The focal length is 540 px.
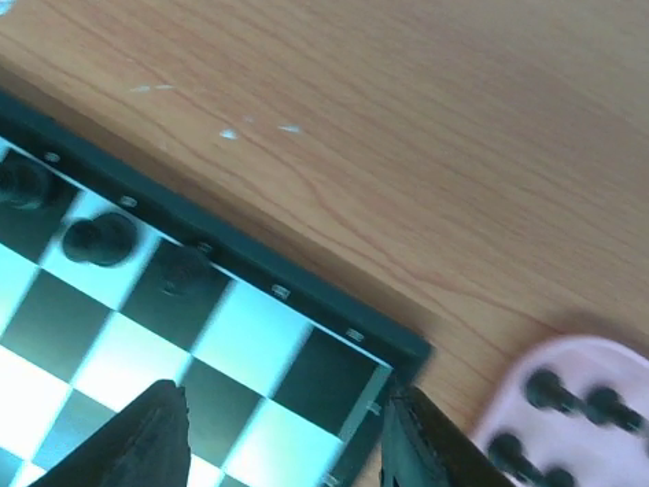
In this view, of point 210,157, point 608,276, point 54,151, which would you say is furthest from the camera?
point 608,276

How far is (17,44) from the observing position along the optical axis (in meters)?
0.195

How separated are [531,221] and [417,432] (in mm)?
159

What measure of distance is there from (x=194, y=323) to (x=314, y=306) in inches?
1.72

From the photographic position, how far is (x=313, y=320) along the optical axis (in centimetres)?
19.6

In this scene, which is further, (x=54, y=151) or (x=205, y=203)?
(x=205, y=203)

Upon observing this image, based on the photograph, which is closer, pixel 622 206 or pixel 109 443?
pixel 109 443

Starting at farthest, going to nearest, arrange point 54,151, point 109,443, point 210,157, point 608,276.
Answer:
point 608,276
point 210,157
point 54,151
point 109,443

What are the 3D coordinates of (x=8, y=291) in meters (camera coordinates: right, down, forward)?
(-0.112, 0.017, 0.183)

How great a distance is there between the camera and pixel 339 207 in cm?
21.2

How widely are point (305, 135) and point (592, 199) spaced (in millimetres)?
119

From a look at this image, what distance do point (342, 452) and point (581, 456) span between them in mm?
100

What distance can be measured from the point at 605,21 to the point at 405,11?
0.083 meters

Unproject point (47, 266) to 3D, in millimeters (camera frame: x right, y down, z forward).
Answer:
(-98, 8, 184)

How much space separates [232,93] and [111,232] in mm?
73

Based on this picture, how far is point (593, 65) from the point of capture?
0.222 metres

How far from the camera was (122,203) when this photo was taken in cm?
18.6

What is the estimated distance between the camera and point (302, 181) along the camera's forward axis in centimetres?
21.0

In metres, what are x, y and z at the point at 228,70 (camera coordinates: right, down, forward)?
(-0.037, -0.067, 0.205)

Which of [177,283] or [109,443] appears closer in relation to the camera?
[109,443]

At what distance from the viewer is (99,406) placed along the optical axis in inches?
7.41

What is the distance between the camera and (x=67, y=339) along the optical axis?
0.609 feet

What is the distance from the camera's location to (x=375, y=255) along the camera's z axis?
0.703 ft
